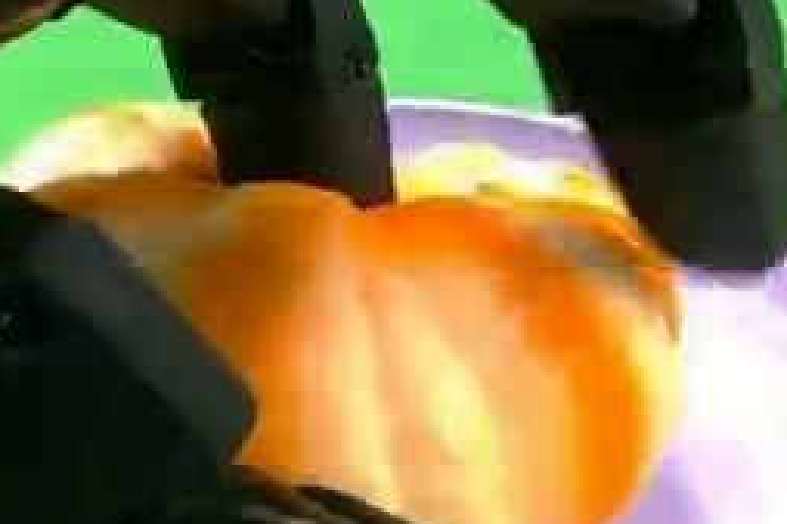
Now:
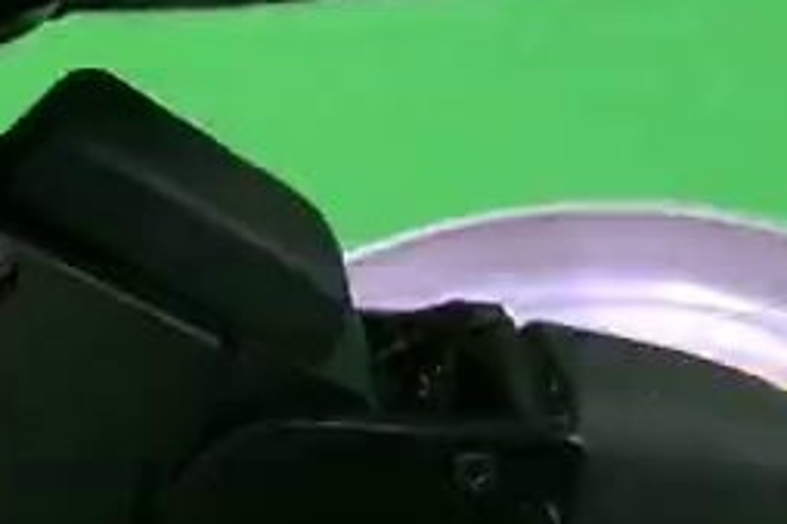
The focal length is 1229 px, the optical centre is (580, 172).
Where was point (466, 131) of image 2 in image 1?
[396, 21]
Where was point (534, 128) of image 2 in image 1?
[471, 28]
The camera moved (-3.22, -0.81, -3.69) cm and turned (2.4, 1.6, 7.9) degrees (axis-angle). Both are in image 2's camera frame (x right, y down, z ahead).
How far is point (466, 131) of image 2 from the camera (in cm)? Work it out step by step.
Match in image 1: (396, 21)
Lens distortion: small
With the camera's turn undone = (396, 21) rotated by (-2.4, -1.6, -7.9) degrees = (346, 101)
Shift in x = 346 - 466 = -120 px
Pixels from centre = 346 - 580 = -234 px
Depth = (focal length * move right - pixels from centre * move ahead) / shift = (1229 * (-3.22) - (-234) * (-3.69)) / (-120) = (-3957.38 - 863.46) / (-120) = -4820.84 / (-120) = 40.2 cm
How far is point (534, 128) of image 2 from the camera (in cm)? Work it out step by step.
Match in image 1: (471, 28)
Lens distortion: small
With the camera's turn undone = (471, 28) rotated by (-2.4, -1.6, -7.9) degrees = (422, 98)
Shift in x = 422 - 534 = -112 px
Pixels from centre = 422 - 580 = -158 px
Depth = (focal length * move right - pixels from centre * move ahead) / shift = (1229 * (-3.22) - (-158) * (-3.69)) / (-112) = (-3957.38 - 583.02) / (-112) = -4540.4 / (-112) = 40.5 cm
